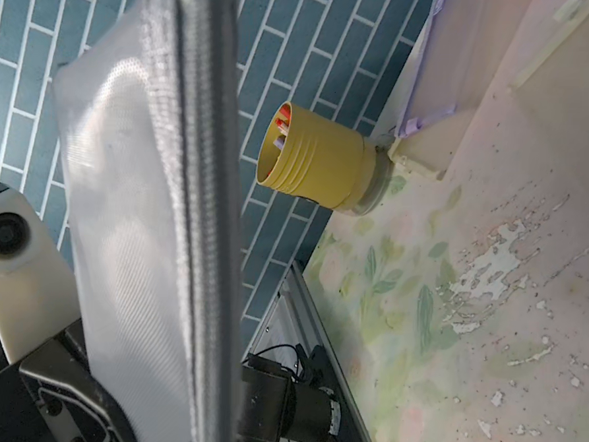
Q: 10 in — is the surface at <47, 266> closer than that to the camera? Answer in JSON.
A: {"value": true}
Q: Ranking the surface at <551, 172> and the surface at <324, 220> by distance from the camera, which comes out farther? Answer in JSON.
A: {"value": "surface at <324, 220>"}
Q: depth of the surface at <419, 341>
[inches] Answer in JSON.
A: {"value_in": 20}
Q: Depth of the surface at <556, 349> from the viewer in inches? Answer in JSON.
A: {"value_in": 15}
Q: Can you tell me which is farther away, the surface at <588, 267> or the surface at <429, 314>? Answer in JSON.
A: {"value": "surface at <429, 314>"}
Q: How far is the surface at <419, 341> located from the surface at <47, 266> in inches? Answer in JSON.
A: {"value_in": 16}
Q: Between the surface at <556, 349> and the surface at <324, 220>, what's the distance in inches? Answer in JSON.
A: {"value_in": 19}
